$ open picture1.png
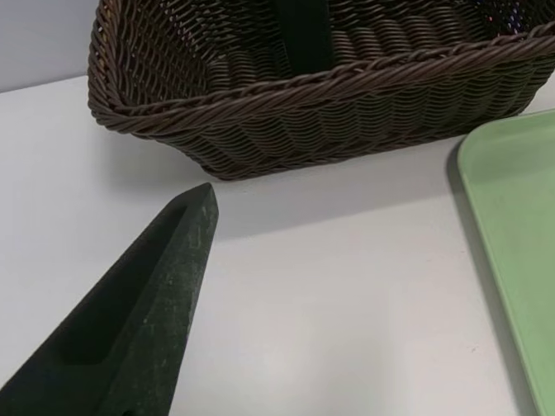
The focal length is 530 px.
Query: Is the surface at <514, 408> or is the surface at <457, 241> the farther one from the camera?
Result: The surface at <457, 241>, I'd say.
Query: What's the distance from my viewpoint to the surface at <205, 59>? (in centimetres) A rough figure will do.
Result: Approximately 46 cm.
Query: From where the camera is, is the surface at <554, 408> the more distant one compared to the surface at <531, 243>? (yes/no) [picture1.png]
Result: no
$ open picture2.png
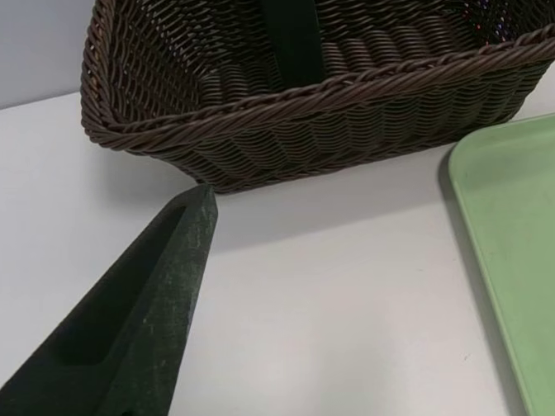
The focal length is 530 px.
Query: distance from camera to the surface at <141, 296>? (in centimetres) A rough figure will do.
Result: The depth is 9 cm.
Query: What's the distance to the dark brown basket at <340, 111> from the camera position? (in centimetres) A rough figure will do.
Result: About 30 cm from the camera.
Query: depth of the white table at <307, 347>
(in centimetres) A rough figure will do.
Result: 31 cm or so.
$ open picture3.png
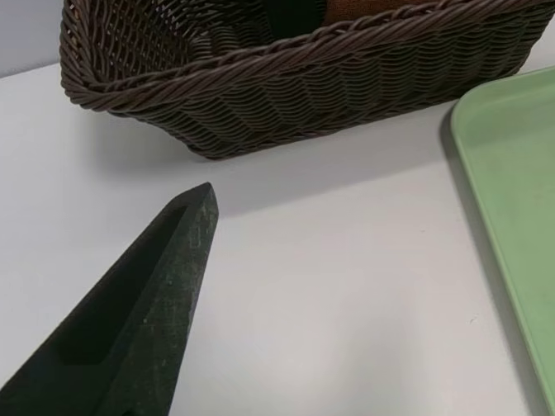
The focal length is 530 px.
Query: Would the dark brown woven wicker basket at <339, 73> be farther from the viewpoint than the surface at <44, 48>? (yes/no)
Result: no
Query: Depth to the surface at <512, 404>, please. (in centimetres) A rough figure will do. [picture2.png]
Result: Roughly 25 cm from the viewpoint.
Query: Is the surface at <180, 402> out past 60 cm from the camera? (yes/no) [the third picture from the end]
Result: no
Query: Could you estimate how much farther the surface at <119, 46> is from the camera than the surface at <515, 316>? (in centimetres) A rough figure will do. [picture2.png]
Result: 10 cm farther.
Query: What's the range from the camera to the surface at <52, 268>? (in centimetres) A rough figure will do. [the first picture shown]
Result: The surface at <52, 268> sits about 39 cm away.
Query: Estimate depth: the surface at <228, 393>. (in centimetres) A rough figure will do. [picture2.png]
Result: The depth is 31 cm.
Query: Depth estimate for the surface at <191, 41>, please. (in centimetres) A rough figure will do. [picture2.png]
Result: Depth: 45 cm.
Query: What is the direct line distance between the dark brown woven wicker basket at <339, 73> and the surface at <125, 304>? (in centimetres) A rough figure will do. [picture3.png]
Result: approx 24 cm
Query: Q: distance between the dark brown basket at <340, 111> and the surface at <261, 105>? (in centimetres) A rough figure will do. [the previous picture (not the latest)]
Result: Somewhere around 4 cm.
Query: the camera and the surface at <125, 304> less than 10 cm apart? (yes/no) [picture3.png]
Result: yes
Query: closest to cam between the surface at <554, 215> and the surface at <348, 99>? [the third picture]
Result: The surface at <554, 215>.
